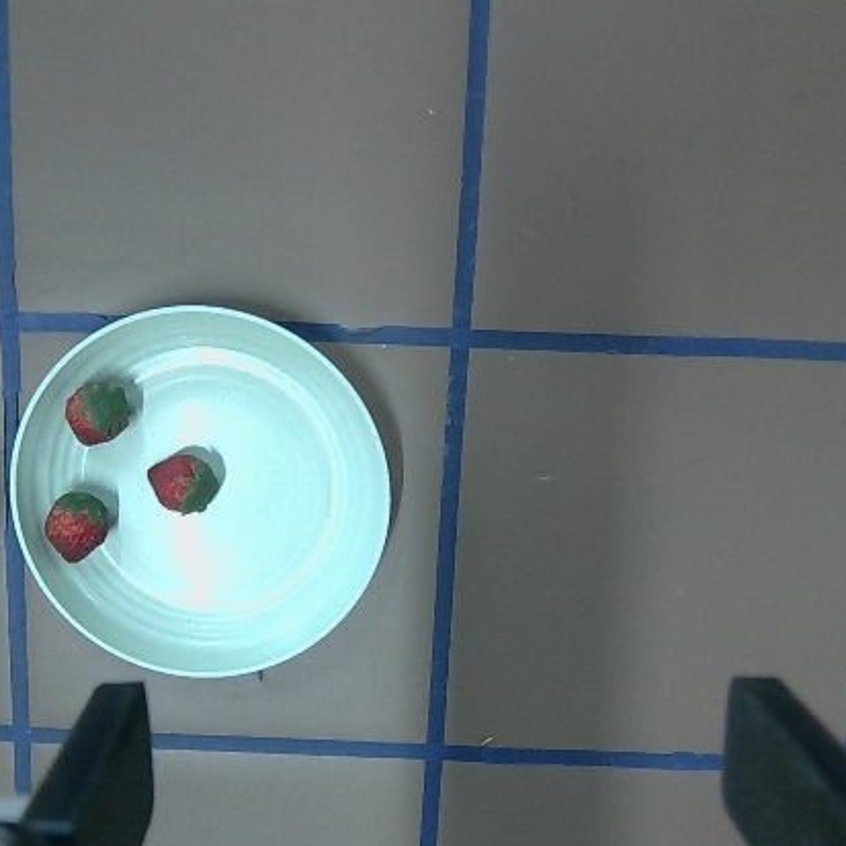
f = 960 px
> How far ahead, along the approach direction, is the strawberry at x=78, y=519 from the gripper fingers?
Approx. 12.6 inches.
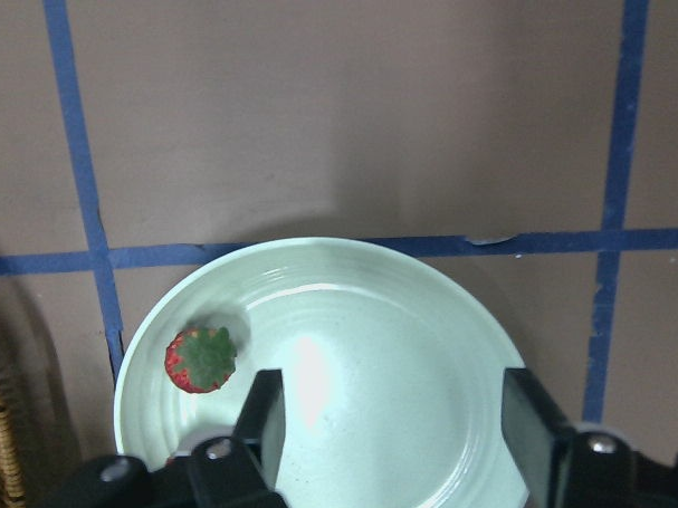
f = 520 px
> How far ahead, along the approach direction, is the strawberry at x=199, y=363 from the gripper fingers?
Approx. 2.4 inches.
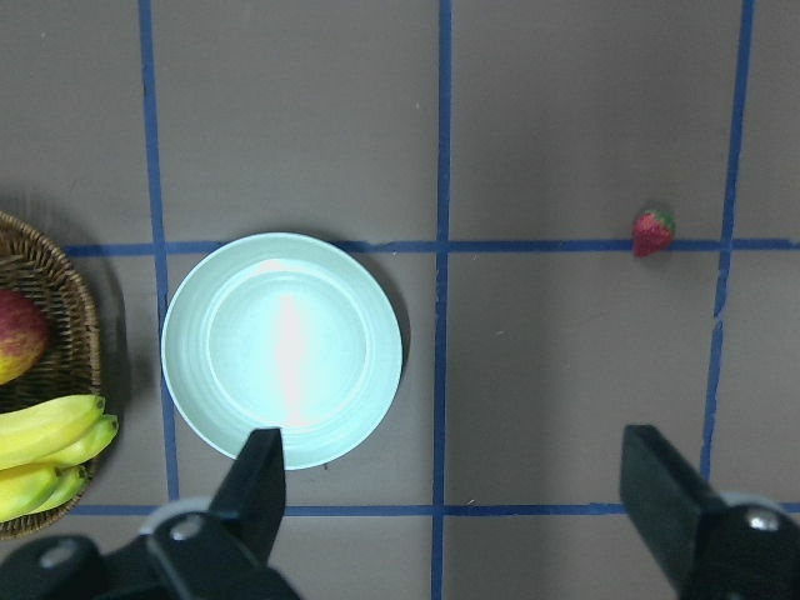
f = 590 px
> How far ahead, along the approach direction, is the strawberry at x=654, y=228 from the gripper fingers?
Approx. 12.5 inches.
